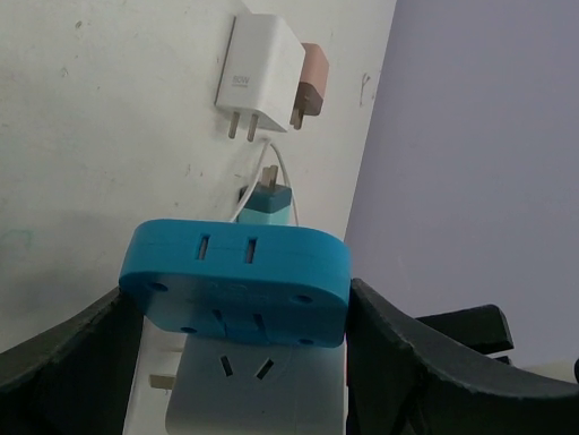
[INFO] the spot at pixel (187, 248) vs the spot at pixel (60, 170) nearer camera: spot at pixel (187, 248)
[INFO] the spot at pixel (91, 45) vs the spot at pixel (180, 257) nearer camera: spot at pixel (180, 257)
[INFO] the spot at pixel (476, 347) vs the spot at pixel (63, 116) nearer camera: spot at pixel (63, 116)
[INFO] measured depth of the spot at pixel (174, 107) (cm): 22.3
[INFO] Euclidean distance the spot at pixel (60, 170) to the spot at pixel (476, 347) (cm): 19.8
